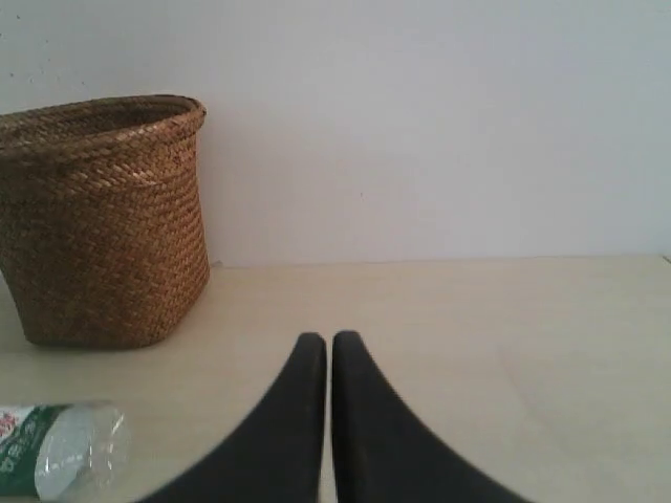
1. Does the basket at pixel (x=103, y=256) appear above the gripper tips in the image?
yes
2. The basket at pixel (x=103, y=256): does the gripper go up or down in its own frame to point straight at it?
down
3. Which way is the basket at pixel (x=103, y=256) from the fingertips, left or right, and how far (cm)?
20.3 left
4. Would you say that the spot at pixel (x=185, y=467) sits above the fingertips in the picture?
no
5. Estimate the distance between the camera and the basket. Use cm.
46.8
